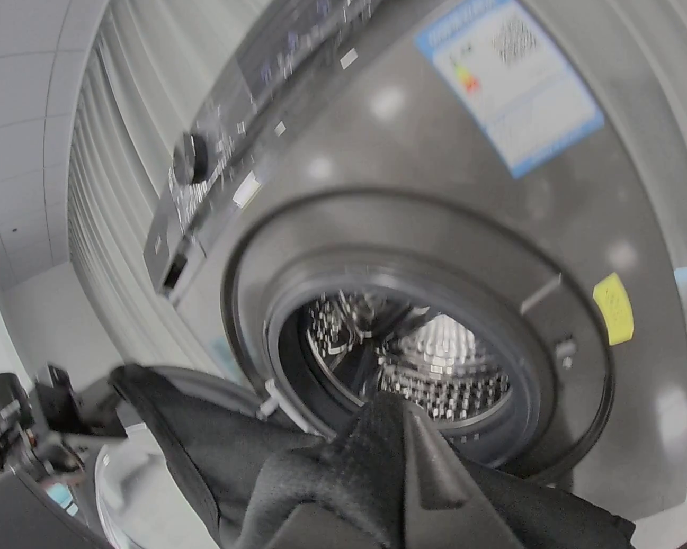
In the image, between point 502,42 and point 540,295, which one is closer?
point 502,42

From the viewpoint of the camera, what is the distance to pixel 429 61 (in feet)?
0.442

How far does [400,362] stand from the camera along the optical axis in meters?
0.629

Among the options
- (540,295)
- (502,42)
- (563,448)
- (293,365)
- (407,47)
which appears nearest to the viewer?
(502,42)

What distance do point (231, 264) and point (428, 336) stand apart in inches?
17.25

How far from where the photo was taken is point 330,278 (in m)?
0.248

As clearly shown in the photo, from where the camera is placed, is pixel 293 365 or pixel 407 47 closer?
pixel 407 47

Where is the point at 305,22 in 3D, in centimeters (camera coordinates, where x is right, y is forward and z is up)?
(-3.4, 15.2, 17.8)

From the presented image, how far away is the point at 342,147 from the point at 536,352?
0.721 ft

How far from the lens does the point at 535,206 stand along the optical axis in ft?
0.461

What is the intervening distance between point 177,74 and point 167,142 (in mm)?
297

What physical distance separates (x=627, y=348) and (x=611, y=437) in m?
0.120

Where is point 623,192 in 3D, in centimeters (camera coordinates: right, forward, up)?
(16.4, 10.7, 4.7)

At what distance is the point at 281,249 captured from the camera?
274 millimetres

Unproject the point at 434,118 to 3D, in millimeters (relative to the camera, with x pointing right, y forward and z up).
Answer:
(54, 149, 97)

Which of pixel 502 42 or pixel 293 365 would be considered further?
pixel 293 365

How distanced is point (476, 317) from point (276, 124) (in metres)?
0.219

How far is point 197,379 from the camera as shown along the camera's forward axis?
37.3 centimetres

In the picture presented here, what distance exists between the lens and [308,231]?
247 millimetres

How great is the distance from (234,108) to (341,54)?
0.360 feet

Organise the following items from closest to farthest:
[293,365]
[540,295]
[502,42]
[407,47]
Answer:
[502,42] → [407,47] → [540,295] → [293,365]

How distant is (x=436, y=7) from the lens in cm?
11.7

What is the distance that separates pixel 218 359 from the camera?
449 mm
